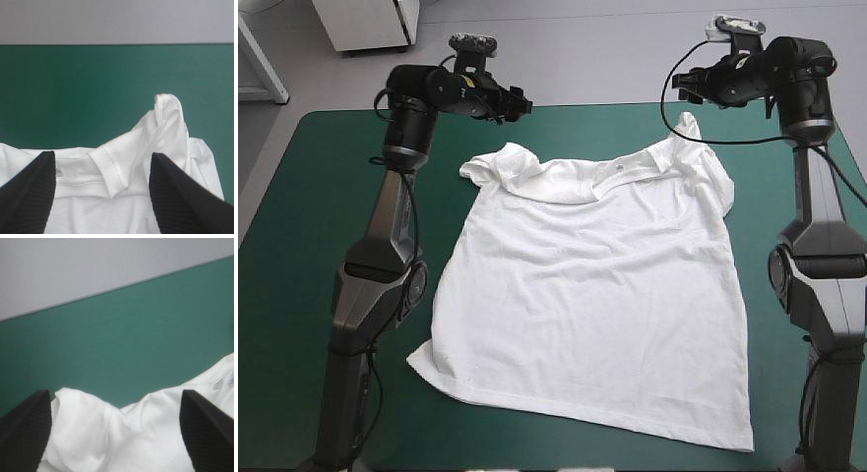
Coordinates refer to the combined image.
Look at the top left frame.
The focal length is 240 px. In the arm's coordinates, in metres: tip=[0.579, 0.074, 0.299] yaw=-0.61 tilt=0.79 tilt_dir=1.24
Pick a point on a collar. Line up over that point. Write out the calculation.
Collar: pixel (110, 175)
Going straight down, the gripper lands at: (143, 192)
Error right in the image ~ -0.039 m
Error up in the image ~ 0.019 m
Image right, in the arm's axes = (cos(yaw), sin(yaw)) = (cos(-0.61), sin(-0.61)) = (0.820, -0.573)
Image up, in the arm's axes = (-sin(yaw), cos(yaw)) = (0.573, 0.820)
Move = error right * image right + error up * image up = -0.039 * (0.820, -0.573) + 0.019 * (0.573, 0.820) = (-0.021, 0.038) m
Target = tip + move = (0.579, 0.074) + (-0.021, 0.038) = (0.558, 0.112) m
Length of the move = sqrt((-0.021)**2 + 0.038**2) = 0.043 m
Lined up before moving (within 0.02 m)? 0.043 >= 0.02, so no
